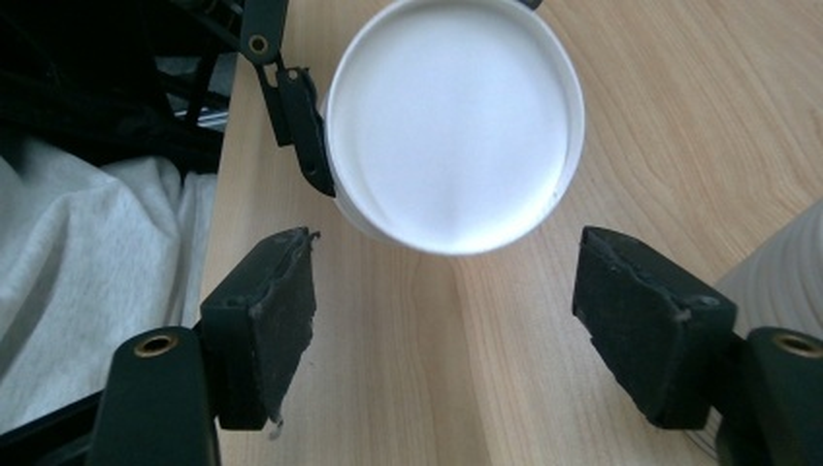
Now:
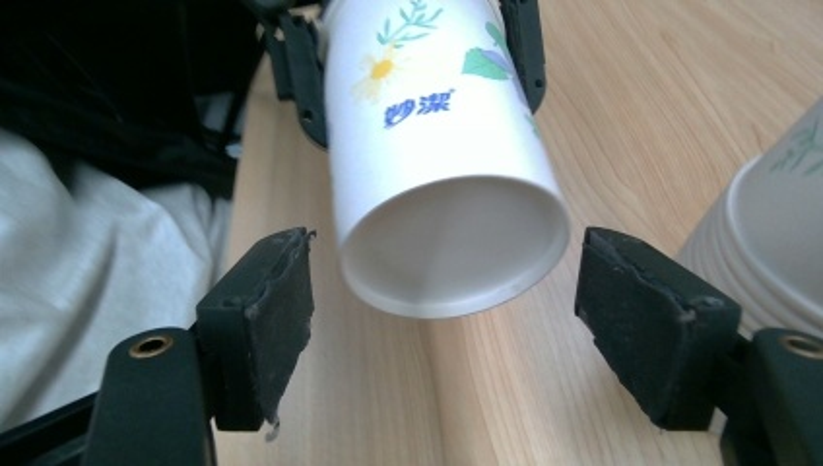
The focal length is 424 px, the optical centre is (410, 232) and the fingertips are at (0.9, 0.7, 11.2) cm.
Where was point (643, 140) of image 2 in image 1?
[680, 125]
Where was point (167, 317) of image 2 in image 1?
[130, 300]
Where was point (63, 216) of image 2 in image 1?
[7, 196]
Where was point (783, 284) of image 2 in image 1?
out of view
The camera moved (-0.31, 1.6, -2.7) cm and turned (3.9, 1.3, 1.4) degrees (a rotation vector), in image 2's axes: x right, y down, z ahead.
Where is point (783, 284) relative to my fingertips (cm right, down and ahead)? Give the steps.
Match in image 1: out of view, so can't triangulate
Depth by eye ≈ 11.0 cm
Right of the camera = (x − centre x) × depth ÷ focal length = (783 − 410) × 11.0 ÷ 424 = 9.7 cm
Down from the camera = (y − centre y) × depth ÷ focal length = (284 − 232) × 11.0 ÷ 424 = 1.3 cm
From the fingertips = (right, down, depth) − fingertips = (9.7, 1.3, 11.0) − (0.9, 0.7, 11.2) = (8.8, 0.6, -0.2) cm
Would the fingertips close on that exact spot? no
